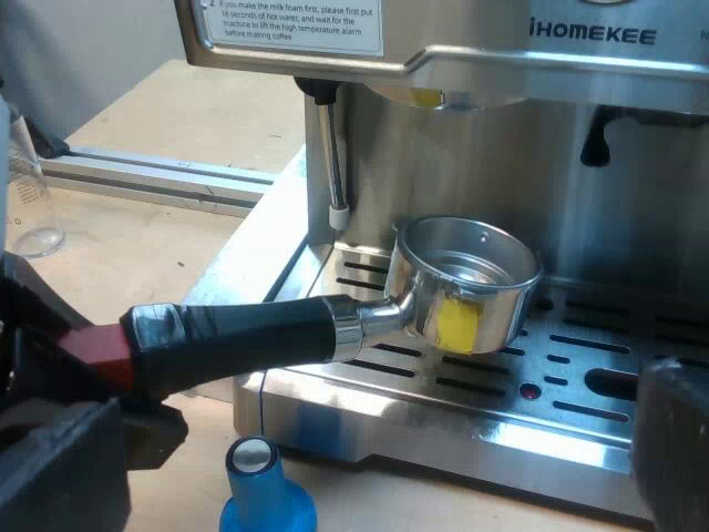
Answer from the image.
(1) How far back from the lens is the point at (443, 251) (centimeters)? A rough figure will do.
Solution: That's 30 cm.
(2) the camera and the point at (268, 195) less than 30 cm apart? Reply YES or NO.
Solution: NO
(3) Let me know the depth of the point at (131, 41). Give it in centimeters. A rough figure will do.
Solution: I'd say 141 cm.
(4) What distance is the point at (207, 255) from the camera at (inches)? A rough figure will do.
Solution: Roughly 21 in from the viewpoint.
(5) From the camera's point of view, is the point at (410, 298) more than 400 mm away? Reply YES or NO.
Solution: NO
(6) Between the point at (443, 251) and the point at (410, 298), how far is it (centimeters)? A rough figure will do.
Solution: Looks like 4 cm.
